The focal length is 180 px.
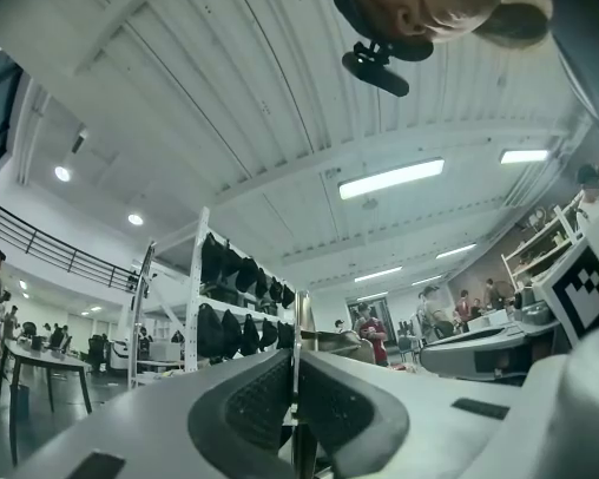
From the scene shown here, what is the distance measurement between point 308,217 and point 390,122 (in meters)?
1.633

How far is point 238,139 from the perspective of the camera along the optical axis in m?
1.554

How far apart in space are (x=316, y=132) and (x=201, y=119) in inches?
41.44

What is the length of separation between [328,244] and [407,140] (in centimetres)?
225.7

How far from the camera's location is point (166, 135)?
1.314 m

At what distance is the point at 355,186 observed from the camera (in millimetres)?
1788

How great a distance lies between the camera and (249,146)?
5.374ft

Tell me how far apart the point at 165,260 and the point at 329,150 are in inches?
70.82

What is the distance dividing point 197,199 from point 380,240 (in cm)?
302.5

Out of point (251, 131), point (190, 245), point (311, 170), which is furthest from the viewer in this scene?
point (311, 170)

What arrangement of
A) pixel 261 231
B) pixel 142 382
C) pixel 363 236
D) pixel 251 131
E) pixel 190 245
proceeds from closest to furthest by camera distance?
pixel 142 382 < pixel 190 245 < pixel 251 131 < pixel 261 231 < pixel 363 236

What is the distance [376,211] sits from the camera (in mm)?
2777

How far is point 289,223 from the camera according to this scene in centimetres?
277.2

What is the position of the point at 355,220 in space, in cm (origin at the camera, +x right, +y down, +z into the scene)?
(92.6, -33.3, 290.8)

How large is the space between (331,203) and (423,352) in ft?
8.131

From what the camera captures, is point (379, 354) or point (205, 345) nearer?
point (205, 345)

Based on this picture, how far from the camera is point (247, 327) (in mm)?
984

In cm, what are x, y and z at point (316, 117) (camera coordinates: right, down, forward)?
(16.1, -111.9, 149.4)

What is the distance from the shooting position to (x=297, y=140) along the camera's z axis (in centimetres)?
167.2

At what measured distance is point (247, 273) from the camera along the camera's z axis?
3.811ft

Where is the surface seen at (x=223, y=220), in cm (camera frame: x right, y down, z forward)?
(-108.8, -29.7, 244.4)

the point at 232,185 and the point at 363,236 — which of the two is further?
the point at 363,236

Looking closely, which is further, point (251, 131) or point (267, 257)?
point (267, 257)
